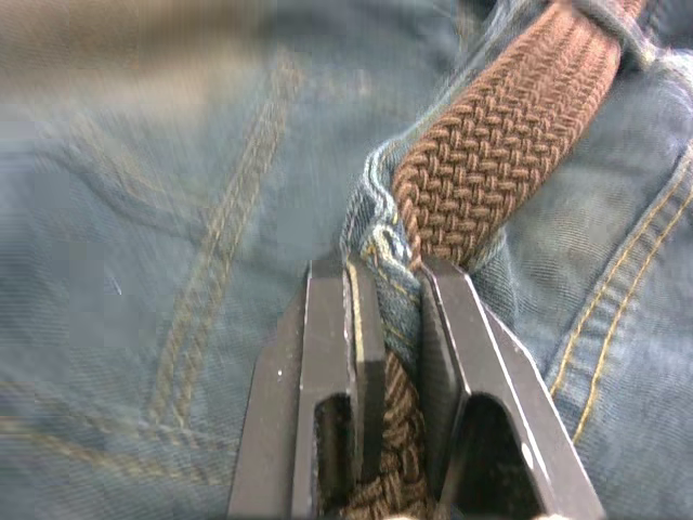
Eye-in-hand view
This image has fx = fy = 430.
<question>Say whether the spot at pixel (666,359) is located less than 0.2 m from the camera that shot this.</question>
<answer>yes</answer>
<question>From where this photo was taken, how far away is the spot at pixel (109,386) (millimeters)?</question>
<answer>88</answer>
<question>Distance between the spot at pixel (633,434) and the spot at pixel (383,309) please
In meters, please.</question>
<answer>0.064</answer>
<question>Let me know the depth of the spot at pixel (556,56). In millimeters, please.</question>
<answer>111</answer>
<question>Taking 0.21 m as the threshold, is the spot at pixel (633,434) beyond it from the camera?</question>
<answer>no</answer>
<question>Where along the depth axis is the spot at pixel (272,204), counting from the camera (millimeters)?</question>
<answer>123</answer>
